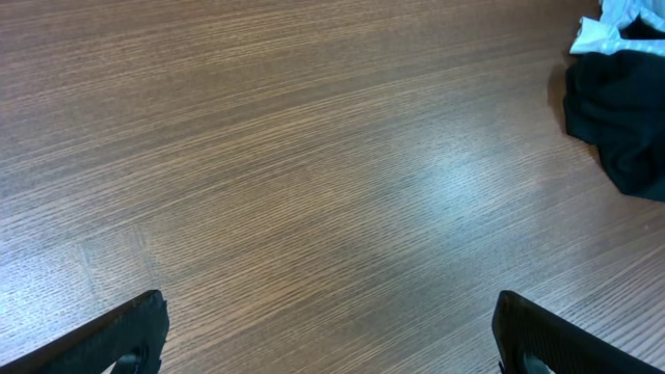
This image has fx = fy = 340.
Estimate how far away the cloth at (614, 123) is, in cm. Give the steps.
Actual size ~ 14.2 cm
Edge pixels: (614, 54), (614, 182)
Size in the image = 182 - 54 = 128 px
Depth = focal length * actual size / size in the image = 340 * 14.2 / 128 = 37.7 cm
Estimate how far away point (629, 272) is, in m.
0.37
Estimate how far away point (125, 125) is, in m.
0.25
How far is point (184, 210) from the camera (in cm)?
25.2
